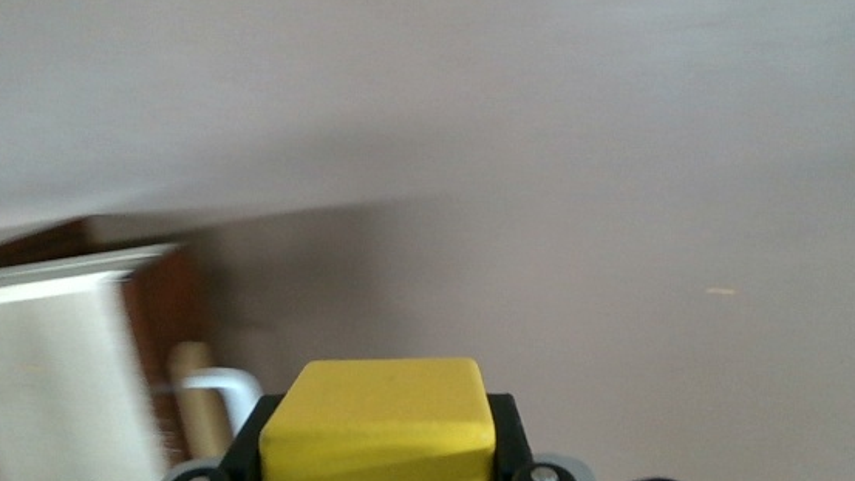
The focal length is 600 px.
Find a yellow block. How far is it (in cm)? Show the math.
Position in the image: (376, 446)
Endpoints: (263, 466), (490, 466)
Span in pixels = 490 − 263 = 227 px
Physical span ≈ 4.7 cm
Depth = focal length × physical span ÷ span in pixels = 600 × 4.7 ÷ 227 = 12.4 cm
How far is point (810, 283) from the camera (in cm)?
45.8
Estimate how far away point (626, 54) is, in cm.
44.0
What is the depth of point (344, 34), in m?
0.46
